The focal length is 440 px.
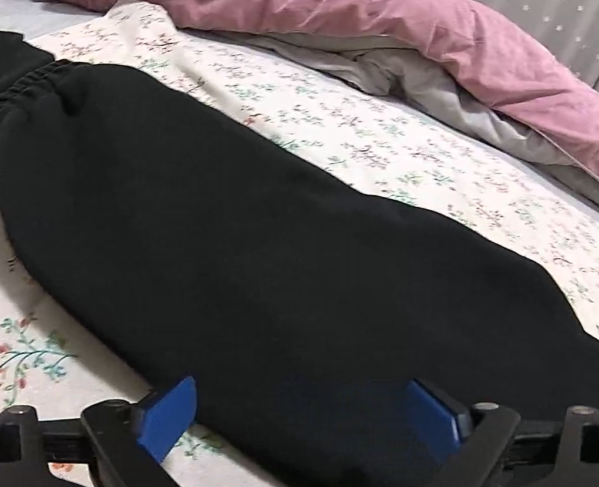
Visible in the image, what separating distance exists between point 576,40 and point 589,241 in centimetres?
196.7

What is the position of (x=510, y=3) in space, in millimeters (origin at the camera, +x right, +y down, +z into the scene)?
(1107, -1293, 1825)

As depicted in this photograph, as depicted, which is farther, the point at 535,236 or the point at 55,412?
the point at 535,236

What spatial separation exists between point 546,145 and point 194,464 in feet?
2.548

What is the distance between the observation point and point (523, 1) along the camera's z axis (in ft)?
5.893

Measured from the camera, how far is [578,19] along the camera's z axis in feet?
5.712

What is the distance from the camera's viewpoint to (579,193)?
73.8cm

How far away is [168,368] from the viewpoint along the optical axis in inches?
6.95

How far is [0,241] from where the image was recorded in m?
0.204

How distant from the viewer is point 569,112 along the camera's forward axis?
2.202 feet

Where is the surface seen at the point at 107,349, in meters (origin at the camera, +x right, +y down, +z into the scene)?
(-0.092, 0.049, 0.187)

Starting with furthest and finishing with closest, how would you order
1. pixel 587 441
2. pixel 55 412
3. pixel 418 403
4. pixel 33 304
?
pixel 33 304, pixel 55 412, pixel 418 403, pixel 587 441

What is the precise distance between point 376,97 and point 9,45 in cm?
53.2

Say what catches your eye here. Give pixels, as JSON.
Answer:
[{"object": "black pants", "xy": [256, 257]}]

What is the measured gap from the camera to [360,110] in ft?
1.848

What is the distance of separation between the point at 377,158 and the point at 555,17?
2.174 metres

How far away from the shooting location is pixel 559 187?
2.356 ft

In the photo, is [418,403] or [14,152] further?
[14,152]
